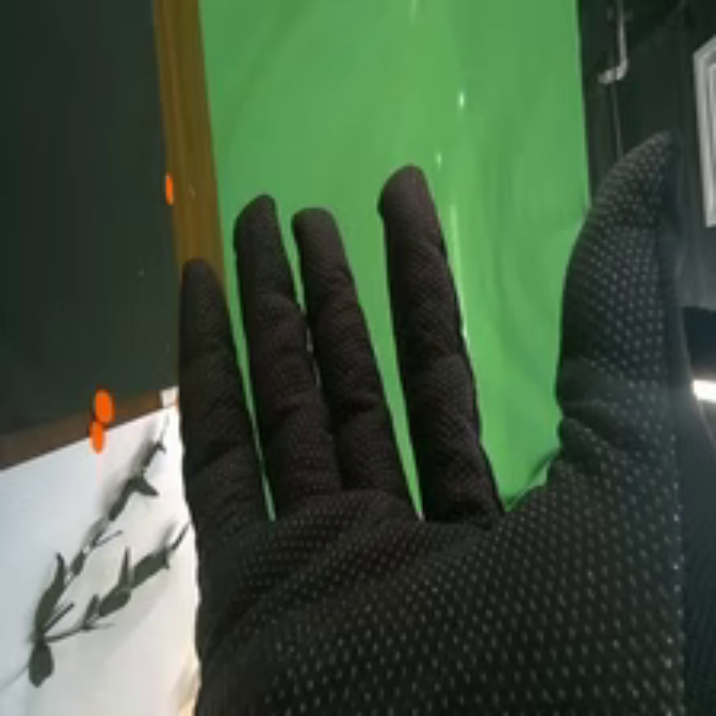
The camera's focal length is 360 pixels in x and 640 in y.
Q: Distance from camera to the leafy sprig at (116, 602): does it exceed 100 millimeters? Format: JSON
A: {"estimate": true}
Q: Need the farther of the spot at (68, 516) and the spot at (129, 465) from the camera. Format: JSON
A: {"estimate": "spot at (129, 465)"}
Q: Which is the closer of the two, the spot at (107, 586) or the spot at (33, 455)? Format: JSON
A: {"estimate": "spot at (33, 455)"}
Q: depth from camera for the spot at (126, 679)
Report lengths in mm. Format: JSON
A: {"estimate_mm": 257}
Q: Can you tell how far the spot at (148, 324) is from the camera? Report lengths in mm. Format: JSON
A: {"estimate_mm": 323}
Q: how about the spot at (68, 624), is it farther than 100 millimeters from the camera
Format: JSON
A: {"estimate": true}
